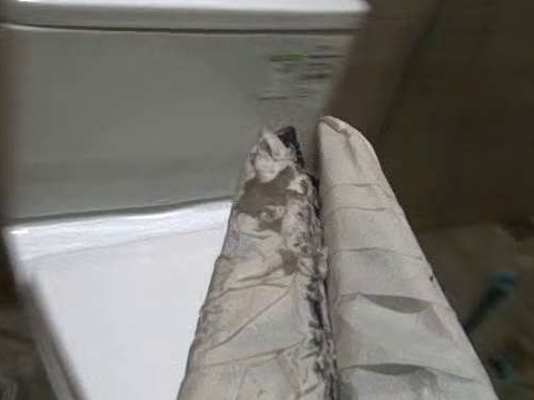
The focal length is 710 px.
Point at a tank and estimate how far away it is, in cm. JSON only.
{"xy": [159, 62], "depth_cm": 79.4}
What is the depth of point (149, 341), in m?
0.782
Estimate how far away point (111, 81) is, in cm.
78.1
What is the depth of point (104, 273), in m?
0.828
